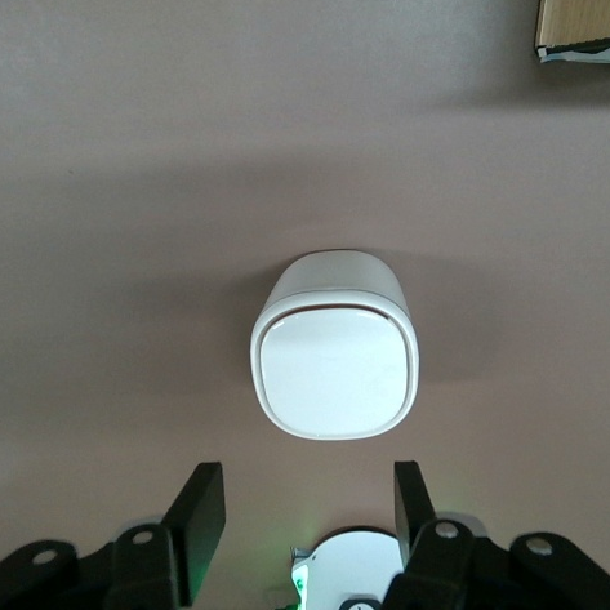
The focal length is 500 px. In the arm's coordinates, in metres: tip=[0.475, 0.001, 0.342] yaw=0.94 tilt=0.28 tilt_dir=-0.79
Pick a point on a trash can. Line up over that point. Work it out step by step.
Trash can: at (337, 357)
Going straight down, the gripper lands at: (349, 214)
Error right in the image ≈ -0.006 m
Error up in the image ≈ -0.081 m
Image right, in the arm's axes = (cos(yaw), sin(yaw)) = (cos(0.94), sin(0.94)) = (0.590, 0.808)
Image up, in the arm's axes = (-sin(yaw), cos(yaw)) = (-0.808, 0.590)
Move = error right · image right + error up · image up = -0.006 · (0.590, 0.808) + (-0.081) · (-0.808, 0.590) = (0.062, -0.053) m
Goal = tip + move = (0.475, 0.001) + (0.062, -0.053) = (0.537, -0.052) m
Distance to move = √(0.062² + (-0.053)²) = 0.082 m
Already lined up (within 0.02 m)? 0.082 ≥ 0.02, so no
